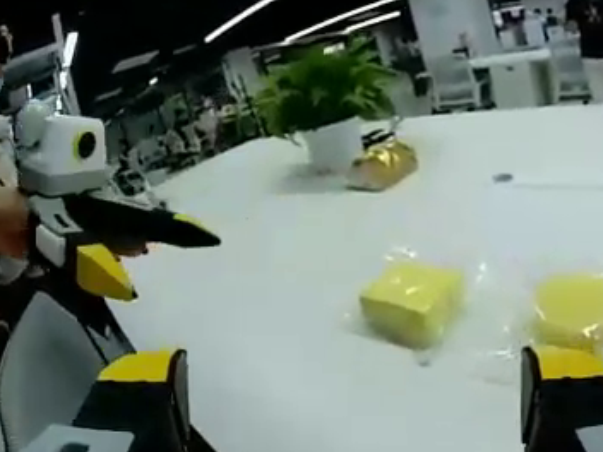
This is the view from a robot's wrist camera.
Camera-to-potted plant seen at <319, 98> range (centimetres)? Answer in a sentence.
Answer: The potted plant seen at <319, 98> appears at a camera distance of 80.0 centimetres.
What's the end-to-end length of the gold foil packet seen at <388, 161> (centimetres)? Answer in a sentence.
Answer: Measured along its longest side, the gold foil packet seen at <388, 161> is about 15.3 centimetres.
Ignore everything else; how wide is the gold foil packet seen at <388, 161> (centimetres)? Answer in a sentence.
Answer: The gold foil packet seen at <388, 161> is approximately 8.9 centimetres in width.
